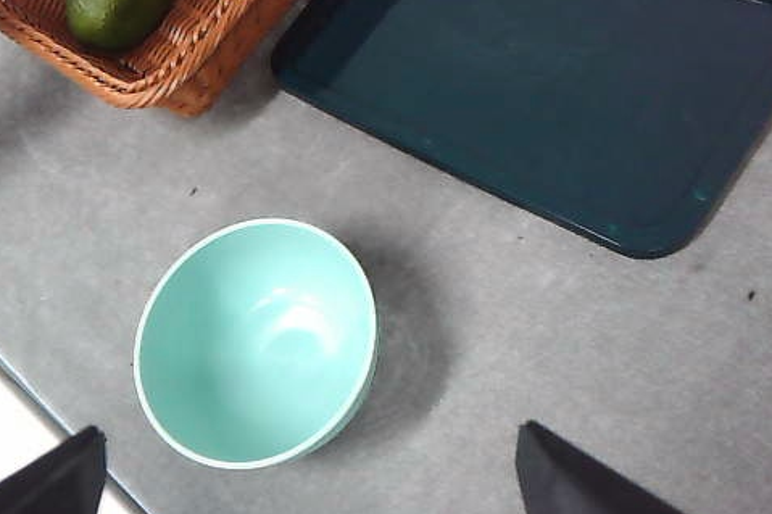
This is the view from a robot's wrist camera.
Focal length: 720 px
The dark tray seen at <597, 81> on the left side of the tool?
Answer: No.
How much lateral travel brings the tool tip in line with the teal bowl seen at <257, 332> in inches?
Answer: left 1.2
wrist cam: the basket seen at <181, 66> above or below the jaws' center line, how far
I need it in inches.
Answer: up 1.3
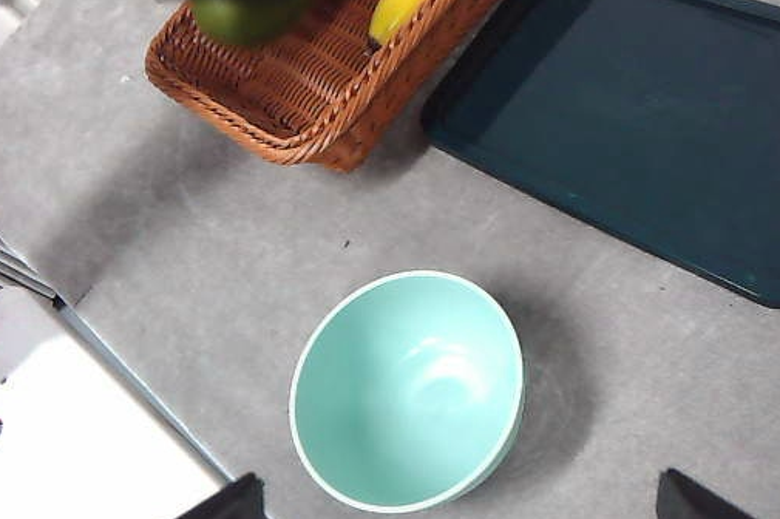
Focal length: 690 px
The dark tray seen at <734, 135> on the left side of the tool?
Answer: No.
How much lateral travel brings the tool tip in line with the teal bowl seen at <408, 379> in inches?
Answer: left 1.2
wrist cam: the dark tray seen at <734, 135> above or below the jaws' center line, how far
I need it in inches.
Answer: up 1.3
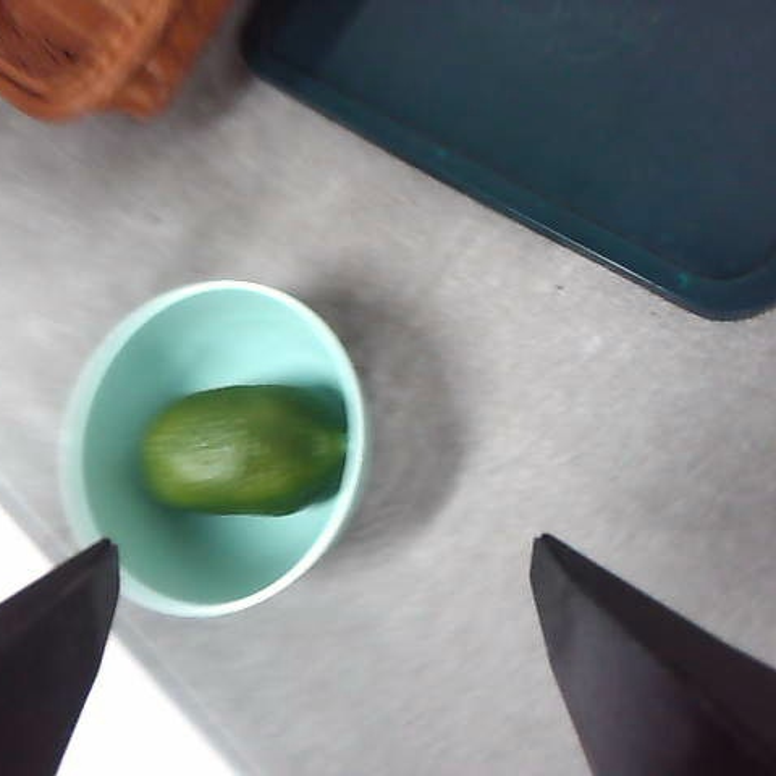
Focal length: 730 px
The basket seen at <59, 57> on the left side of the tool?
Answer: Yes.
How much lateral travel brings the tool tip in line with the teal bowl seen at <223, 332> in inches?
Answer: left 1.7
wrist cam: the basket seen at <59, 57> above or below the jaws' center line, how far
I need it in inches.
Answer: up 3.7
